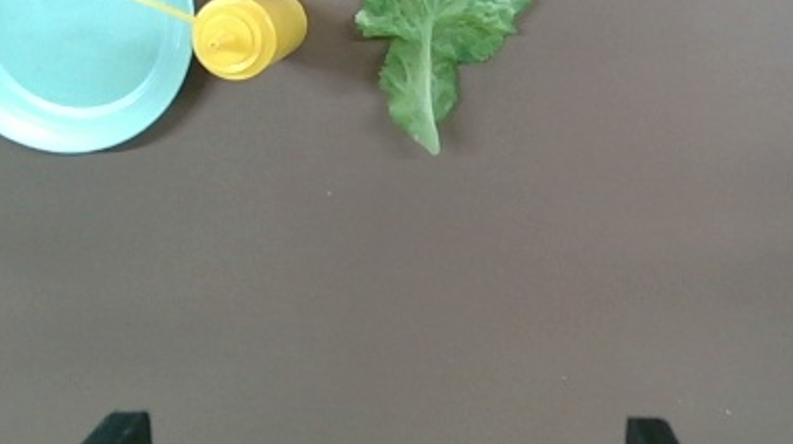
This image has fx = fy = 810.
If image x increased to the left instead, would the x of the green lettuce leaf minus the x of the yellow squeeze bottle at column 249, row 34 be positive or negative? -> negative
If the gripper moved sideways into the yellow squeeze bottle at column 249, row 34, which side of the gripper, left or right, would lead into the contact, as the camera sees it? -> left
